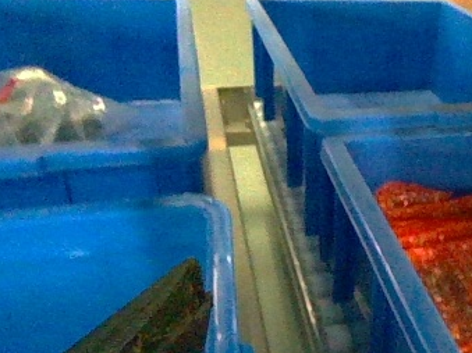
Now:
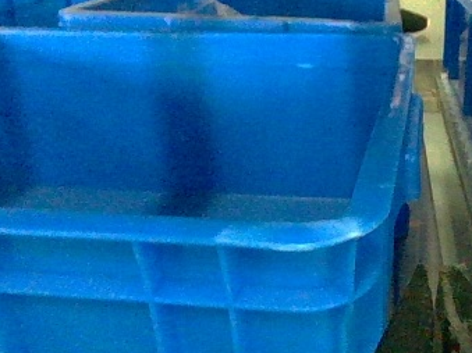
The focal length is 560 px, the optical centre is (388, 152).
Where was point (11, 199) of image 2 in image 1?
out of view
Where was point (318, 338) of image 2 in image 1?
out of view
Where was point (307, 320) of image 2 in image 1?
out of view
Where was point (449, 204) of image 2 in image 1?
[282, 306]
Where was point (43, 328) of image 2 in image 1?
out of view
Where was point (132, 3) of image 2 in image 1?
out of view
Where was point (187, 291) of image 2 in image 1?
out of view
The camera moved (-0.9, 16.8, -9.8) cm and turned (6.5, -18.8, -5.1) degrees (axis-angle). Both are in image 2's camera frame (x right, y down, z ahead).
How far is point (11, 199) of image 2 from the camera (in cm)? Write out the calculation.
Match in image 1: out of view, so can't triangulate
Depth: about 52.8 cm
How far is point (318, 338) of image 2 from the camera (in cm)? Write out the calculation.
Match in image 1: out of view, so can't triangulate
Depth: about 19.7 cm
